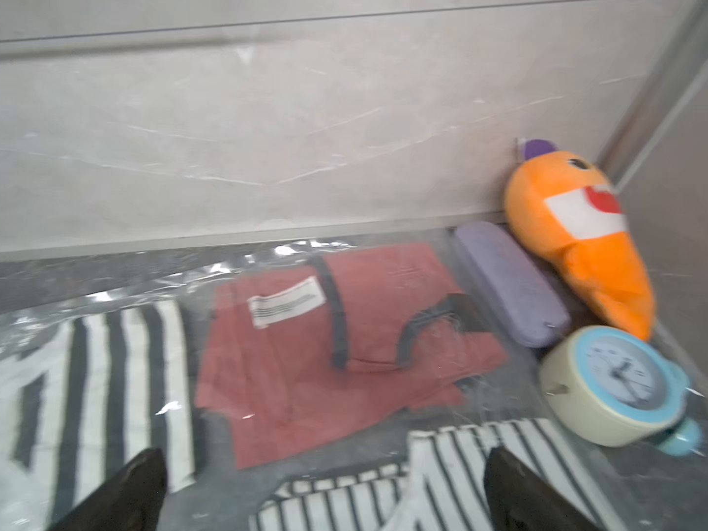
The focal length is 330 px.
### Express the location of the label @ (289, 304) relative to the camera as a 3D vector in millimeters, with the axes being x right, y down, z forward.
(-48, 31, 374)

